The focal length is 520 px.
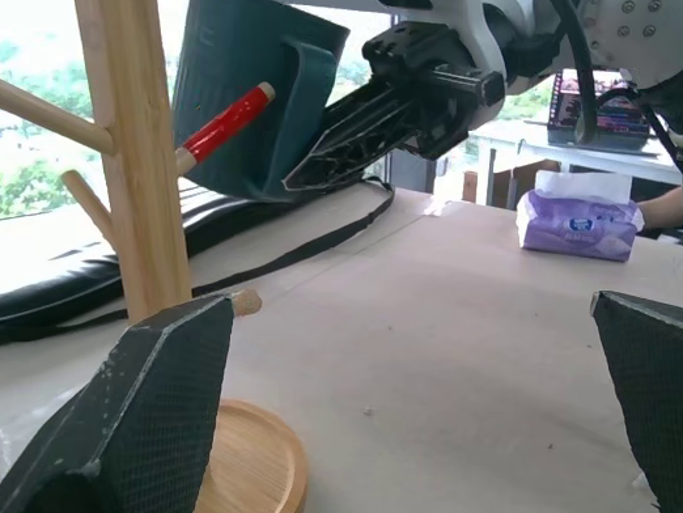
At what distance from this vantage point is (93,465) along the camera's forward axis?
0.056 metres

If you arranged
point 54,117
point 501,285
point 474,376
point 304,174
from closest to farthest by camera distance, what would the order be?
point 54,117
point 304,174
point 474,376
point 501,285

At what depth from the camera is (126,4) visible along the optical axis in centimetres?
16.9

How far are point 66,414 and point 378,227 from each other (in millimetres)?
587

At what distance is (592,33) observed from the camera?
0.276 m

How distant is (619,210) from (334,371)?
0.379 m

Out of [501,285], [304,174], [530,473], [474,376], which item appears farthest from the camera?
[501,285]

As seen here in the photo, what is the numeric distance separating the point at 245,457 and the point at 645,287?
0.419 metres

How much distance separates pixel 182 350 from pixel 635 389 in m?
0.074

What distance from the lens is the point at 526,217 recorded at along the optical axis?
0.566m

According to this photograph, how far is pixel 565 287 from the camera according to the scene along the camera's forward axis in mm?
492

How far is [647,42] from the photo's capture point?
26.9cm

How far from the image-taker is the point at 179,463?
0.241 ft

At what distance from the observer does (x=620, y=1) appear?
261 mm

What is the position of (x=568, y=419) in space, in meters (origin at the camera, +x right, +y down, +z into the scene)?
(0.143, 0.103, 0.315)

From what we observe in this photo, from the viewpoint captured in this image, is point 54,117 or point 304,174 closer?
point 54,117

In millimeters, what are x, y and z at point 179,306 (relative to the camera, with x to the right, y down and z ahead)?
(-28, 9, 93)

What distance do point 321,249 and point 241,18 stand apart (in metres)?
0.363

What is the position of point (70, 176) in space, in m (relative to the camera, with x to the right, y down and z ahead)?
(-0.115, -0.034, 0.227)

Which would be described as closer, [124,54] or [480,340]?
[124,54]

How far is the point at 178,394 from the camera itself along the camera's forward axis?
74mm

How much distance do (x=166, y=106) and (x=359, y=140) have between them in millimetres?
87

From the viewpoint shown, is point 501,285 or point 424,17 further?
point 501,285
